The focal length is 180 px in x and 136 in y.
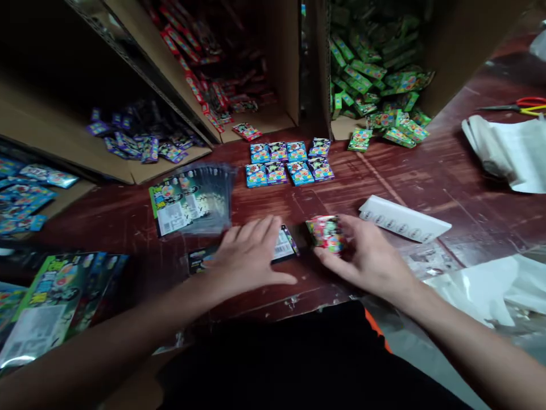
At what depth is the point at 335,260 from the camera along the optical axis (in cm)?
23.3

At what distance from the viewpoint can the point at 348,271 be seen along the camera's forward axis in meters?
0.220

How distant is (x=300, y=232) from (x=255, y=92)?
59.1cm

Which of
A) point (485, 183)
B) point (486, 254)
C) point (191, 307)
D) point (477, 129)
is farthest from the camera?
point (477, 129)

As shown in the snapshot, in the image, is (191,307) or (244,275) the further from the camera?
(244,275)

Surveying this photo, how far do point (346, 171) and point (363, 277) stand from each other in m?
0.309

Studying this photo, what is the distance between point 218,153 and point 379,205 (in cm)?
43.7

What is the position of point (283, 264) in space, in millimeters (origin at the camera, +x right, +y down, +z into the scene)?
(21, 145, 336)

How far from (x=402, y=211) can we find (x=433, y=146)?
0.959 feet

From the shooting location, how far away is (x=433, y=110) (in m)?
0.377

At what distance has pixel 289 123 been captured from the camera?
527mm

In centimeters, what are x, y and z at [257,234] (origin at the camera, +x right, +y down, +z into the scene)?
(-2.3, 6.4, 30.3)

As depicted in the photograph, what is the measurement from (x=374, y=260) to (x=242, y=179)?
14.23 inches

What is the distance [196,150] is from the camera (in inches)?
19.70

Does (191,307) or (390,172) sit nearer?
(191,307)

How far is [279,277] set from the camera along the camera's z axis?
0.301 meters

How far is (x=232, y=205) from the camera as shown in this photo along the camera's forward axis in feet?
1.400

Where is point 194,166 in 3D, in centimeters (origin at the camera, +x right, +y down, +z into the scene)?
(-20.1, -13.4, 50.2)

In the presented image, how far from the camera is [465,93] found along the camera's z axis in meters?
0.497

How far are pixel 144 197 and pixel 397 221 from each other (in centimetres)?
57.2

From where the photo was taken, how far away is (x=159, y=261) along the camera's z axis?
39.1 centimetres

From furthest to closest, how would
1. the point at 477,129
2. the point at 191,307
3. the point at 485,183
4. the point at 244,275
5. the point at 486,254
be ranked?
the point at 477,129, the point at 485,183, the point at 486,254, the point at 244,275, the point at 191,307

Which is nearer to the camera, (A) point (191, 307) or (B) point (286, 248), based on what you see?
(A) point (191, 307)
